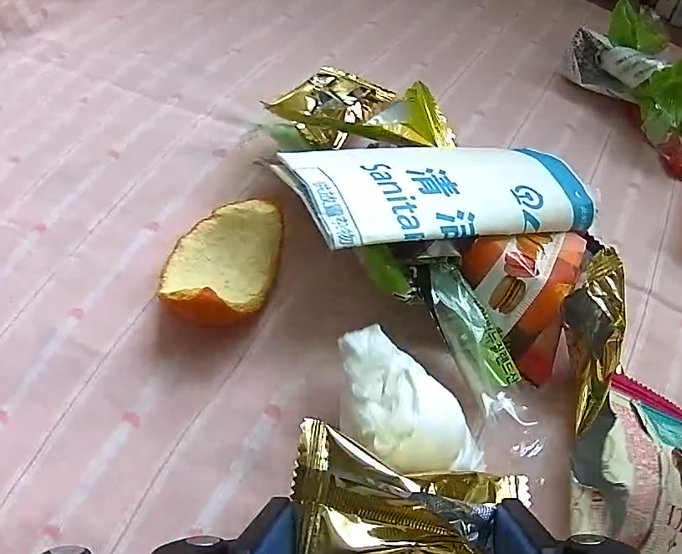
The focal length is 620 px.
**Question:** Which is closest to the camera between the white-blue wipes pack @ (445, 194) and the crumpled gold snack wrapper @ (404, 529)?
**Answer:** The crumpled gold snack wrapper is in front.

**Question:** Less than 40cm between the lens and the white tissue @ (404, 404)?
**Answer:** yep

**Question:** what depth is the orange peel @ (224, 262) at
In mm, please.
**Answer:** Depth: 240mm.

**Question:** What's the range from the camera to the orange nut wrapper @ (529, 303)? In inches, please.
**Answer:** The orange nut wrapper @ (529, 303) sits about 8.4in away.

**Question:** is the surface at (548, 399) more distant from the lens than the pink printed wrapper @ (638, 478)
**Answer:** yep

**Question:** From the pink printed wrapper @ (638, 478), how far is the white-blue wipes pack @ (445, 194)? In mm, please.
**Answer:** approx 116mm

